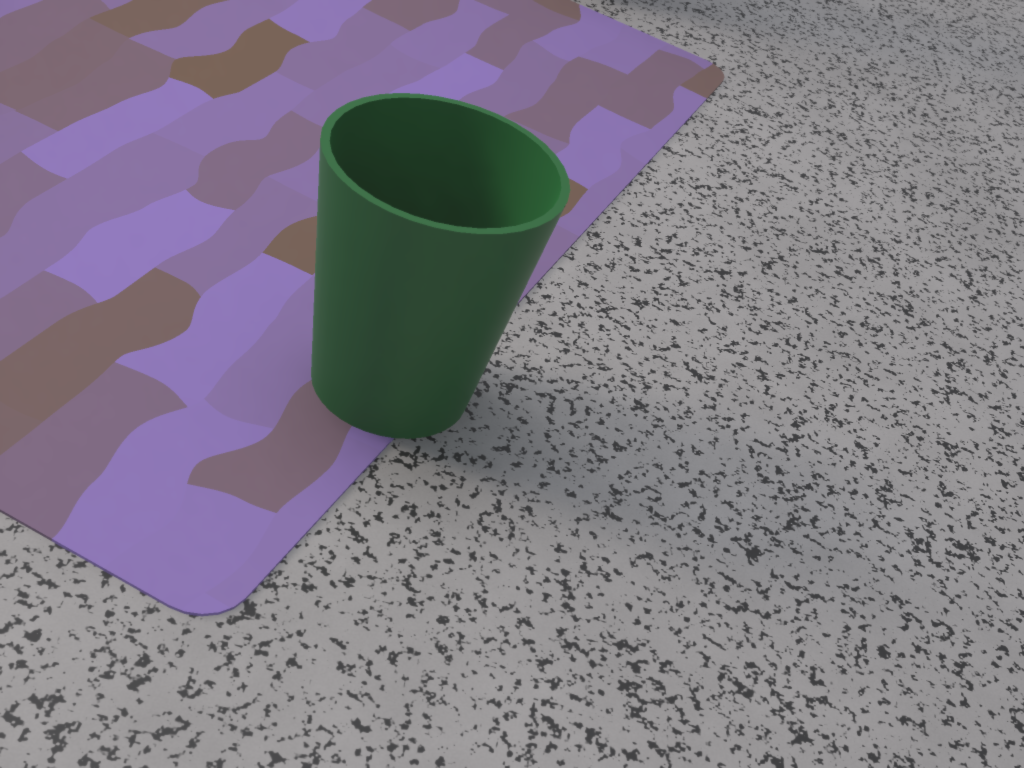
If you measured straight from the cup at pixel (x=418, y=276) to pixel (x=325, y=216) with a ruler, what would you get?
about 1.5 in
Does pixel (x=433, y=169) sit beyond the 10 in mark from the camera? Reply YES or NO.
YES
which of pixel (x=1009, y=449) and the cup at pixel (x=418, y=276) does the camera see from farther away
pixel (x=1009, y=449)
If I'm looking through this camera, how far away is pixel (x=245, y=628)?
about 16.4 in
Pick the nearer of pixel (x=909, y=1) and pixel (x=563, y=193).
pixel (x=563, y=193)
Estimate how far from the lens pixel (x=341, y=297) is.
about 18.1 in
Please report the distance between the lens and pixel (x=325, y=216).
about 17.8 in
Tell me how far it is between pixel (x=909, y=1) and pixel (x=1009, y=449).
about 18.6 in
